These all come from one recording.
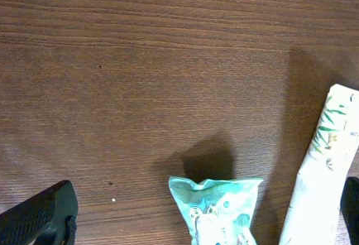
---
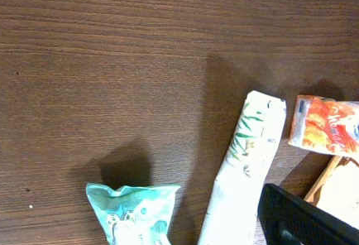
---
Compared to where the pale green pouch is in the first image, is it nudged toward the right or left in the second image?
left
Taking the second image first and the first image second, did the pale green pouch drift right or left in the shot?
right
